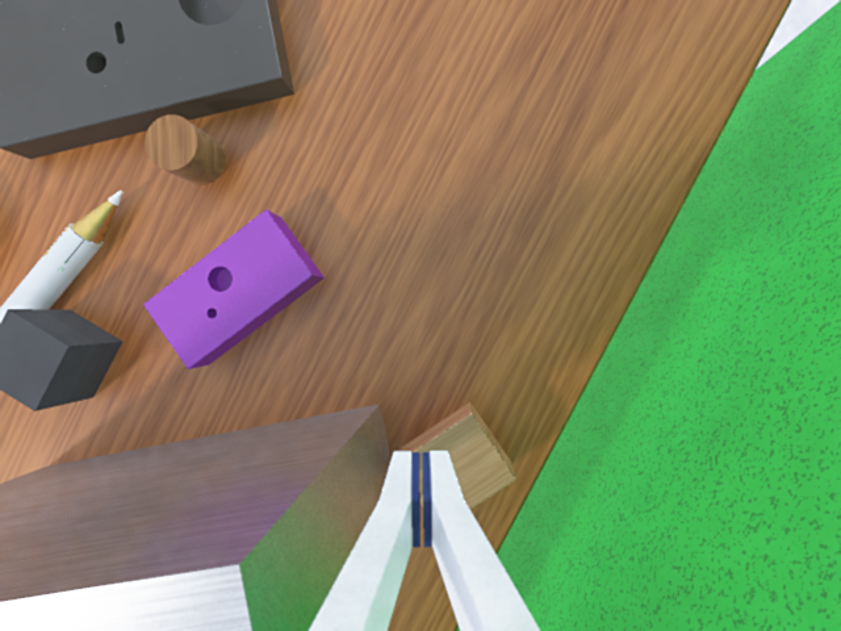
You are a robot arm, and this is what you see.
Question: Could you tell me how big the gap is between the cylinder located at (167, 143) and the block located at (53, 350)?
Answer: ~0.095m

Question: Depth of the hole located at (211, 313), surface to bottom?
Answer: ~0.007m

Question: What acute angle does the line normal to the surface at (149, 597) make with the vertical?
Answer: ~0 degrees

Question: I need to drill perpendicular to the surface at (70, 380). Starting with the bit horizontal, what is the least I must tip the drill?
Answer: ~0 degrees

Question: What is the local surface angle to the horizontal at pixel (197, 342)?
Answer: ~0 degrees

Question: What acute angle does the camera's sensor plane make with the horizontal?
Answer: ~5 degrees

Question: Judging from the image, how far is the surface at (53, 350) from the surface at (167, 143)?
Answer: ~0.113m

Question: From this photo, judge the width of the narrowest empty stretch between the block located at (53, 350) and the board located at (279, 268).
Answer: ~0.033m

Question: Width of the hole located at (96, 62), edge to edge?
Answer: ~0.011m

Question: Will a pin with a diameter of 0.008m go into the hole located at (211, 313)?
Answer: no

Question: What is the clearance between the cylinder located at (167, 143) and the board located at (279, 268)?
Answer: ~0.038m

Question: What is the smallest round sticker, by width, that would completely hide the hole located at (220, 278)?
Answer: ~0.013m

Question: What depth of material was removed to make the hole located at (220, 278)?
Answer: ~0.009m

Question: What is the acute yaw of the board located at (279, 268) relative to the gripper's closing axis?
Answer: ~35 degrees

